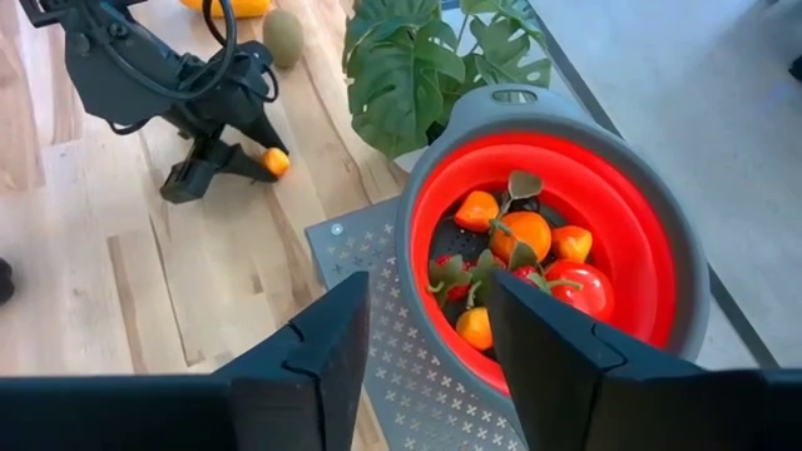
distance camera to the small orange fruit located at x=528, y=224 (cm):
29.7
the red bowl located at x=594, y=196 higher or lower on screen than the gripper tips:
higher
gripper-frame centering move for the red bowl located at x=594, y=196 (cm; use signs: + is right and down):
13.6, 3.3
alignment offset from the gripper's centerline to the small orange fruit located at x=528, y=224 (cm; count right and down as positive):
8.3, 5.0
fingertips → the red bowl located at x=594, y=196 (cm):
24.3
